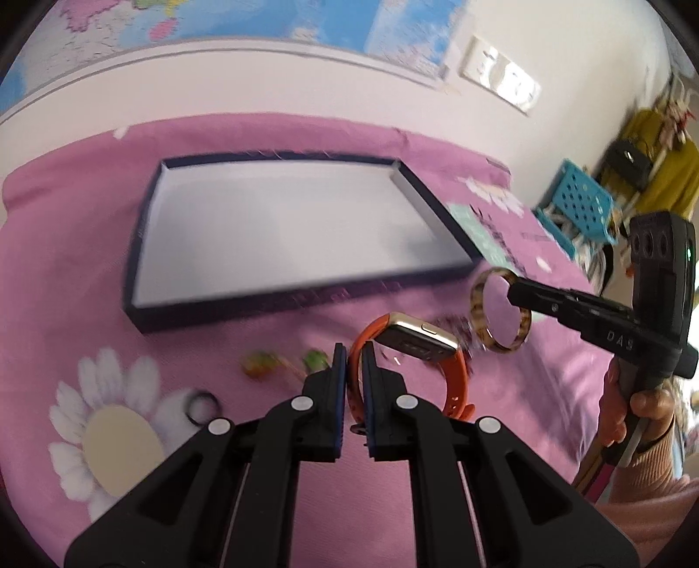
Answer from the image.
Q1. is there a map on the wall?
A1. yes, at the top

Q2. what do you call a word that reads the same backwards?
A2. a palindrome

Q3. Work out how far the point at pixel (261,365) is from the camera's viewpoint. [centimetres]
A3. 14.8 cm.

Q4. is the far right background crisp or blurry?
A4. blurry

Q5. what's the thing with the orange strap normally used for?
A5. telling time, worn on the wrist

